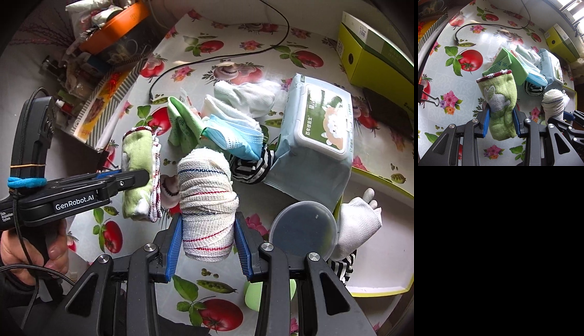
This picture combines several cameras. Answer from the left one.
Q: If you stretched a string from the blue face mask at 233,140 straight to the round grey lid at 303,230, how long would it be?
A: 10.9 cm
Q: How far off is the rolled cream striped cloth at 207,204 from the black-and-white striped sock at 251,168?
A: 9.6 cm
Q: For my depth test, please say which of the round grey lid at 303,230 and the rolled cream striped cloth at 207,204 is the farther object.
A: the round grey lid
Q: Not the pixel distance, the real one: how far is the green cloth at 183,126 from the wet wipes pack at 318,145?
A: 16.9 cm
Q: need width of the rolled cream striped cloth at 207,204
A: 4.1 cm
